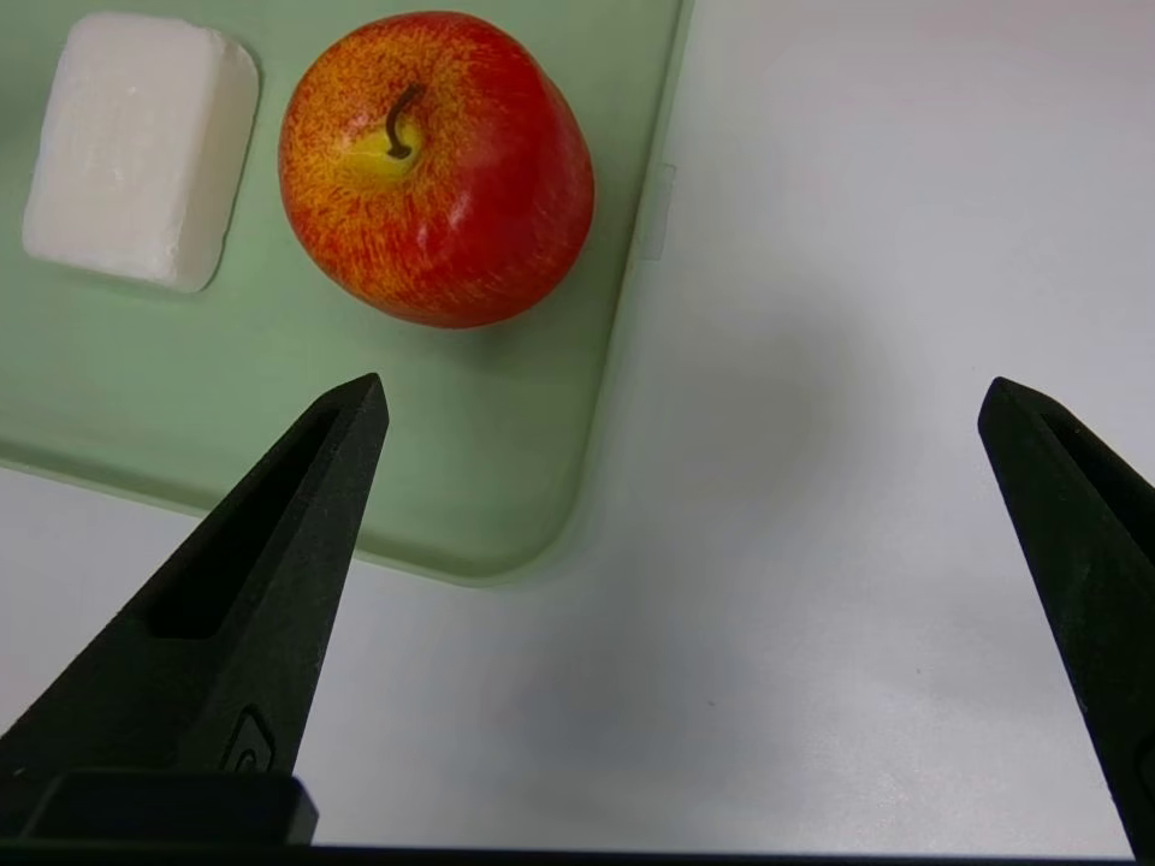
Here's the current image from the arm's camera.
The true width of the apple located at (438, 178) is 7.3 cm.
